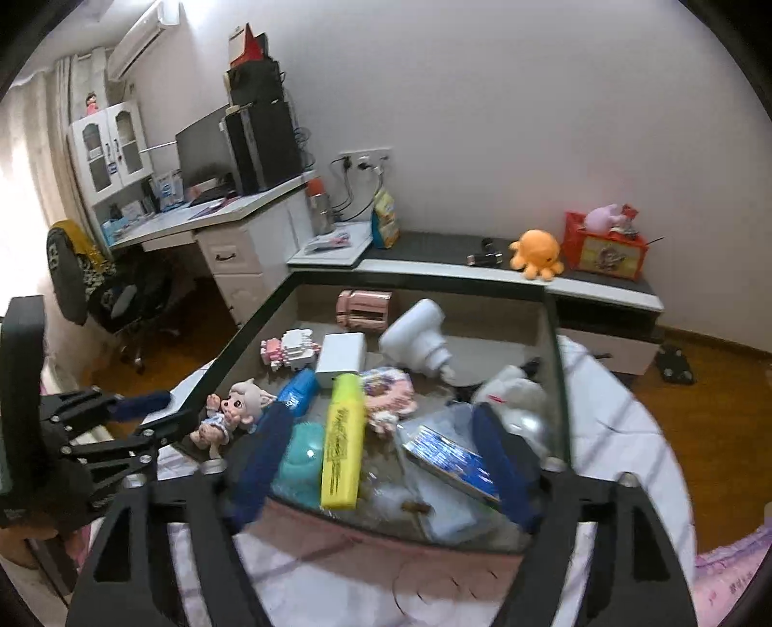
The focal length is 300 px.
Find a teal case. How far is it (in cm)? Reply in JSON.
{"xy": [302, 458], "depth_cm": 18.4}
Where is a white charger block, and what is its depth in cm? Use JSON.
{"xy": [340, 360], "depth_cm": 26.0}
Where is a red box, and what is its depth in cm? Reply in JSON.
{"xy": [606, 251], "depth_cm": 81.7}
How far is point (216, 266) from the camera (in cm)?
106.2
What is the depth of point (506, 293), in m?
0.27
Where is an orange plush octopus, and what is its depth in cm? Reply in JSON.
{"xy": [537, 253], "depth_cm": 86.3}
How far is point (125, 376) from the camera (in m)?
1.38
